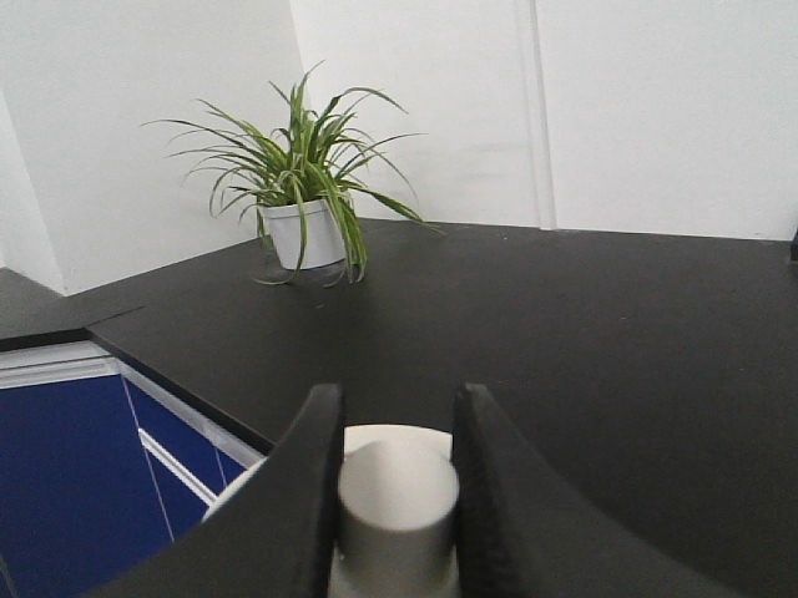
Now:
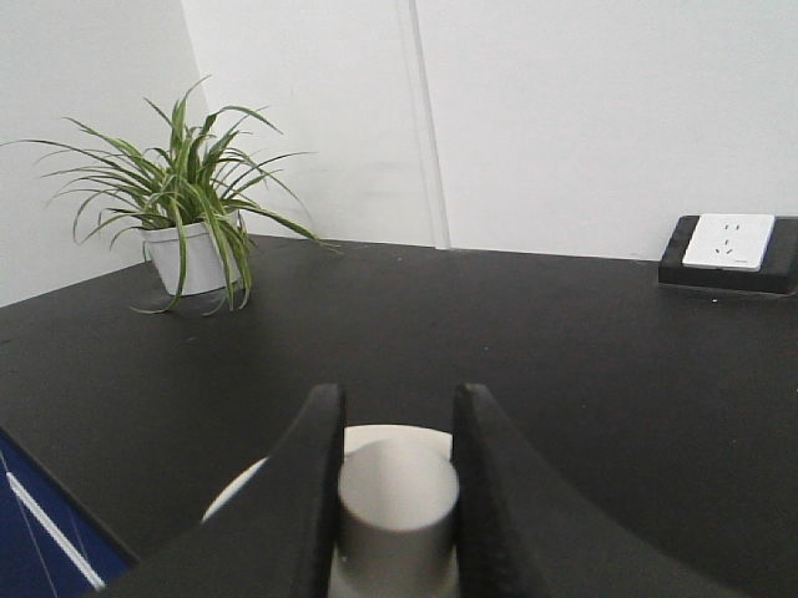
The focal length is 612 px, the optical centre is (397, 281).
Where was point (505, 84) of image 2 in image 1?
[627, 64]
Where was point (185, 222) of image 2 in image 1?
[304, 199]
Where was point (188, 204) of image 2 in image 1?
[307, 183]
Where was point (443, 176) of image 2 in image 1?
[554, 157]
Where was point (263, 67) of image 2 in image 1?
[372, 53]
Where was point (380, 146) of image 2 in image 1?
[489, 128]
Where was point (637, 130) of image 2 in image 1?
[769, 109]
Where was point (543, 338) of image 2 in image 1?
[678, 310]
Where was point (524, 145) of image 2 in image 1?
[644, 125]
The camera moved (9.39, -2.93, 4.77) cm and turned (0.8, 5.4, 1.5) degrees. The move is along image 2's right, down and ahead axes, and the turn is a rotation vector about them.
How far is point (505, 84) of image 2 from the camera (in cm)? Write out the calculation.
Same point in image 1: (627, 64)
Lens distortion: small
Without the rotation = (627, 64) rotated by (-0.8, -5.4, -1.5) degrees = (557, 75)
Disparity in x = 557 - 505 = 52 px
Pixels from centre = 557 - 397 = 160 px
Depth = (focal length * move right - pixels from centre * move ahead) / disparity = (612 * 9.39 - 160 * 4.77) / 52 = (5746.68 - 763.2) / 52 = 4983.48 / 52 = 95.8 cm
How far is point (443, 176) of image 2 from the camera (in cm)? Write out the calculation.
Same point in image 1: (554, 157)
Lens distortion: small
Without the rotation = (554, 157) rotated by (-0.8, -5.4, -1.5) degrees = (490, 165)
Disparity in x = 490 - 443 = 47 px
Pixels from centre = 490 - 397 = 93 px
Depth = (focal length * move right - pixels from centre * move ahead) / disparity = (612 * 9.39 - 93 * 4.77) / 47 = (5746.68 - 443.61) / 47 = 5303.07 / 47 = 112.8 cm
